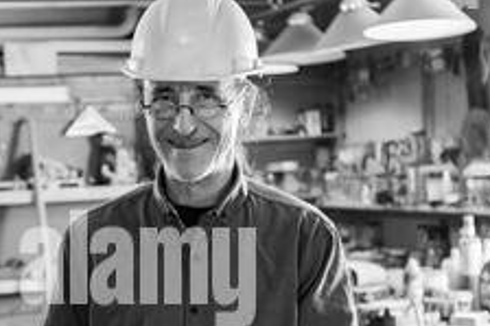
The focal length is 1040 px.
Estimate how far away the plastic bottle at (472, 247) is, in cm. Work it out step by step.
Edge pixels: (463, 215), (474, 287)
True size: about 22.5 cm
Apparent size = sqrt((474 - 463)^2 + (287 - 215)^2) = 73 px
Distance from the camera = focal length * true size / apparent size = 1040 * 22.5 / 73 = 320.5 cm
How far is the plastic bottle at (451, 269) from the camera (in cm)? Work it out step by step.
Edge pixels: (453, 248), (459, 289)
True size: about 12.8 cm
Apparent size = sqrt((459 - 453)^2 + (289 - 248)^2) = 41 px
Distance from the camera = focal length * true size / apparent size = 1040 * 12.8 / 41 = 324.7 cm
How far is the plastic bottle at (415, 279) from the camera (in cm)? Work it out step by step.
Edge pixels: (414, 255), (414, 303)
True size: about 14.1 cm
Apparent size = 303 - 255 = 48 px
Distance from the camera = focal length * true size / apparent size = 1040 * 14.1 / 48 = 305.5 cm
